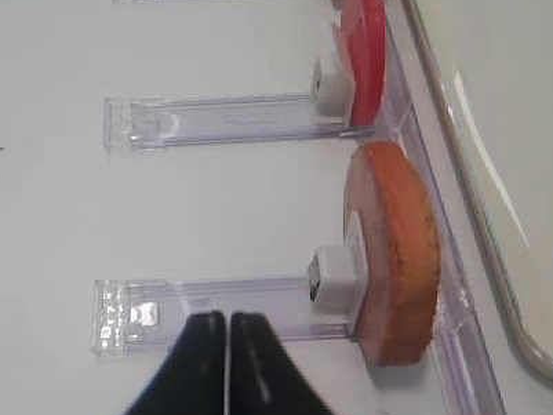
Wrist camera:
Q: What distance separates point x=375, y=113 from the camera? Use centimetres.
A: 40.0
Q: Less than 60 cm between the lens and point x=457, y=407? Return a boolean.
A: True
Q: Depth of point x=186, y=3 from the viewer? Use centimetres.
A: 48.2
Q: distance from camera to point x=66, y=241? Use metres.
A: 0.371
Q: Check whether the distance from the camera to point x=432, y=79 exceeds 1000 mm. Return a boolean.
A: False
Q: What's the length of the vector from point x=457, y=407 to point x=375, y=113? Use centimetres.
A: 16.8
